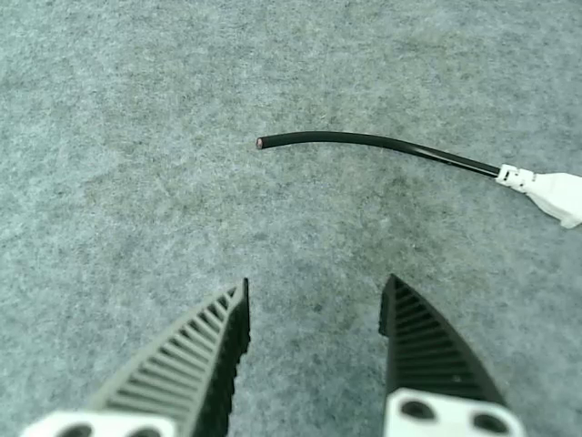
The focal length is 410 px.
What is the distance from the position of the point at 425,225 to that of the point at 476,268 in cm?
2.8

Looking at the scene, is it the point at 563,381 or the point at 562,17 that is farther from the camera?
the point at 562,17

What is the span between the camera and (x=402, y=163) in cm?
20.5

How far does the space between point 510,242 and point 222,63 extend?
17.7cm

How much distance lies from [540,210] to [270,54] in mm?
164

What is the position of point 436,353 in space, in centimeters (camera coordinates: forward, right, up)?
(9.5, 3.4, -3.1)

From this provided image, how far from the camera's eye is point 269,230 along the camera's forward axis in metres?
0.191

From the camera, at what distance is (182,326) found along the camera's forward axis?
102mm

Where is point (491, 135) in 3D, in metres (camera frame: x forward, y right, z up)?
(0.211, 0.103, 0.043)

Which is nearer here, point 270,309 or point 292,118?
point 270,309

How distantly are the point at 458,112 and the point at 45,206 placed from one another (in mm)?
214

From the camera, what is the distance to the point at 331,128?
0.215m

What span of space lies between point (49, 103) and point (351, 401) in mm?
216

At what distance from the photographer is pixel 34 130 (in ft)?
0.719

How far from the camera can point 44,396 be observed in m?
0.164

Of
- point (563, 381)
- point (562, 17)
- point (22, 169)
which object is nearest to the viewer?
point (563, 381)

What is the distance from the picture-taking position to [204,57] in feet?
0.779

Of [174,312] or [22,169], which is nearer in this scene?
[174,312]

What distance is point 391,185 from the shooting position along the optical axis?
0.200 metres

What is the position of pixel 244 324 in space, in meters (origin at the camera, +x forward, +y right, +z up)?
(0.115, -0.013, -0.030)

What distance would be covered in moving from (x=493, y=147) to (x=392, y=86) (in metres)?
0.062

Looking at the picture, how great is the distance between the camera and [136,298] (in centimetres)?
18.0

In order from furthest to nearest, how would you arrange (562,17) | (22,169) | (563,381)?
(562,17)
(22,169)
(563,381)
